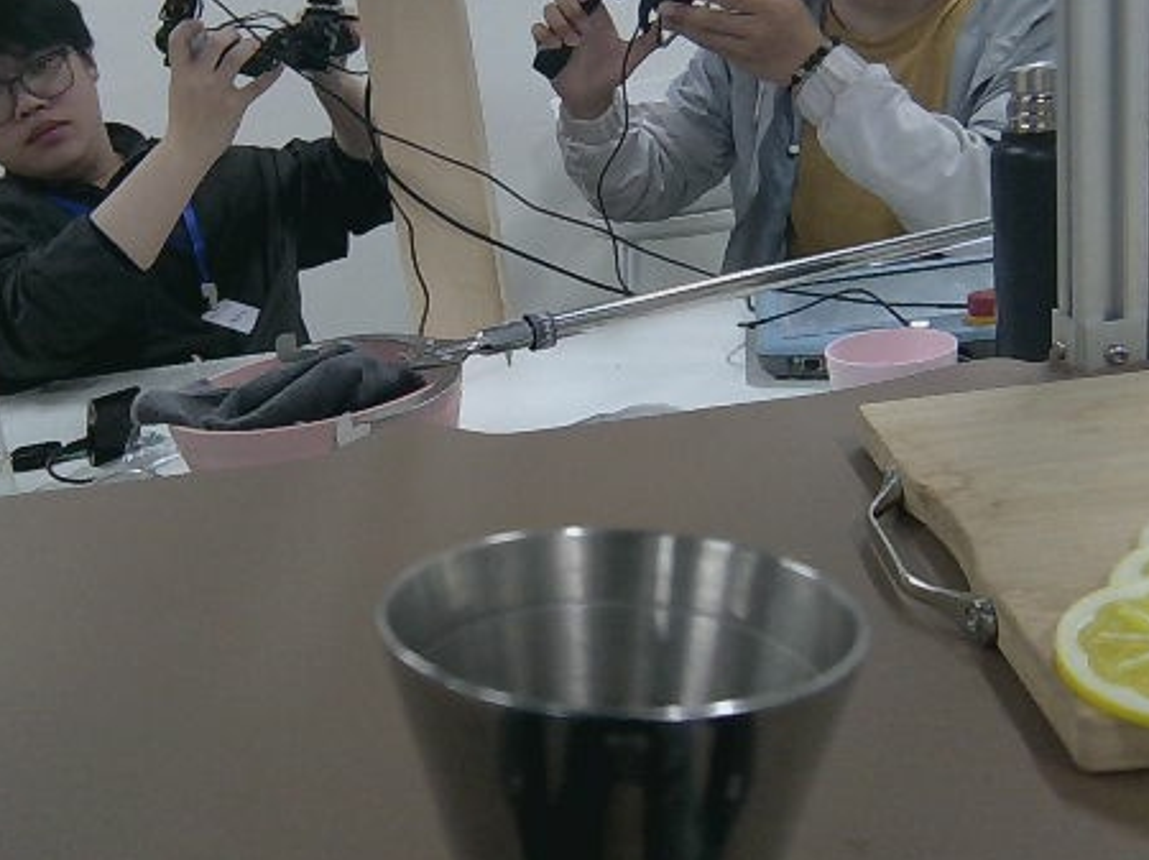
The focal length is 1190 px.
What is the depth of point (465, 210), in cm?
116.0
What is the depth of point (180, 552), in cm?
51.5
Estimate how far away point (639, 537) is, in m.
0.151
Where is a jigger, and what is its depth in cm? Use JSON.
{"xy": [728, 649], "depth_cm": 14.5}
